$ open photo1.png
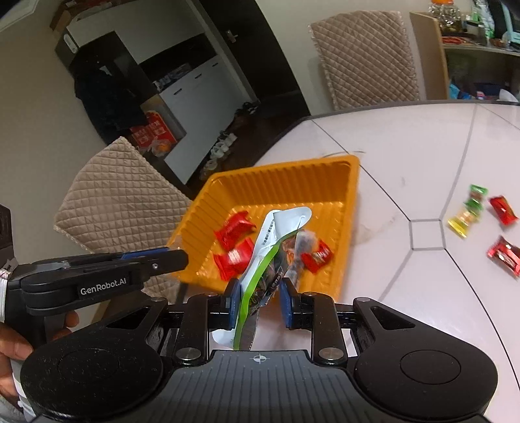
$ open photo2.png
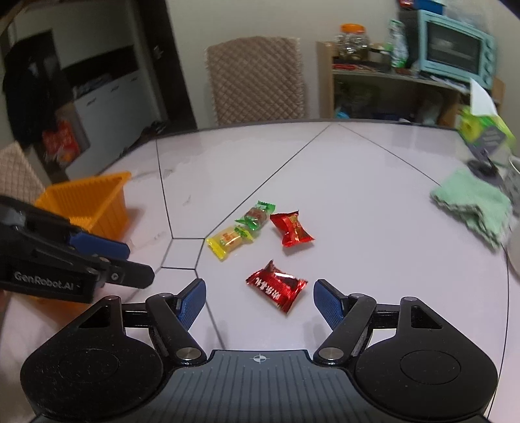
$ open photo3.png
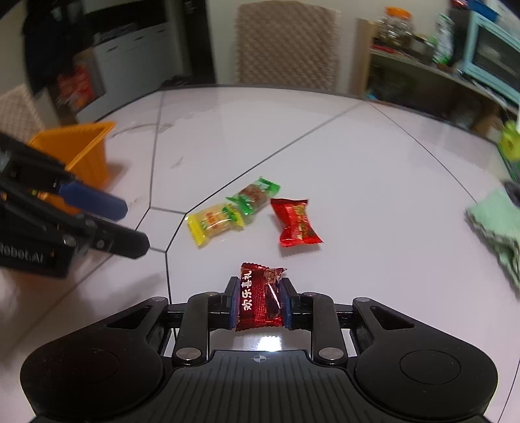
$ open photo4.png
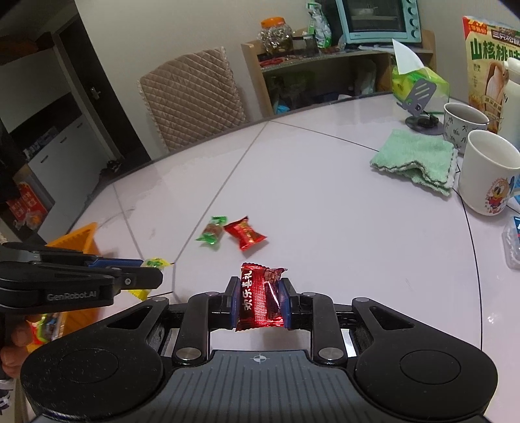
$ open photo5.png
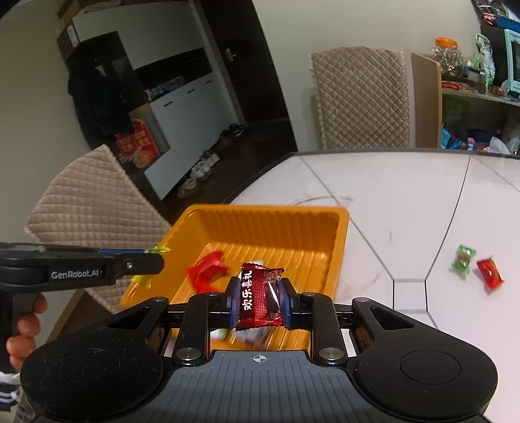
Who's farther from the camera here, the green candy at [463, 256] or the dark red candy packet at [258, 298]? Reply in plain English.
The green candy is farther.
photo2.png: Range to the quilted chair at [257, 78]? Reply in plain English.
That's 37.2 inches.
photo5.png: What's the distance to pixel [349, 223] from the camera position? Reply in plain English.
The camera is 14.6 inches from pixel [349, 223].
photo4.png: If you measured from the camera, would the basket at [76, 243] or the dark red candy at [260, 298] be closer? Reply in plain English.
The dark red candy is closer to the camera.
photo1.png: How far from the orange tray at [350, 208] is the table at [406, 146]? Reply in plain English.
The distance is about 9.2 inches.
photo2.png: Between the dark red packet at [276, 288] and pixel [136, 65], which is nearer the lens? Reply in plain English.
The closer one is the dark red packet at [276, 288].
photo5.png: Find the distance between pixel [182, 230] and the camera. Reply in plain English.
15.5 inches from the camera.
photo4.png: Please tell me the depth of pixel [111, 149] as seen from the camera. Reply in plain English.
Roughly 104.7 inches from the viewpoint.
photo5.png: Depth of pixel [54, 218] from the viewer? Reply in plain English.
Pixel [54, 218] sits about 23.1 inches away.
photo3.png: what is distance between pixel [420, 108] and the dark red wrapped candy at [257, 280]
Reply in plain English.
Best guess: 50.5 inches.
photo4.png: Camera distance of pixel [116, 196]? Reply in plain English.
It's about 19.9 inches away.
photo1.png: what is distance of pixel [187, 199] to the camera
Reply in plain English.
Close to 37.7 inches.
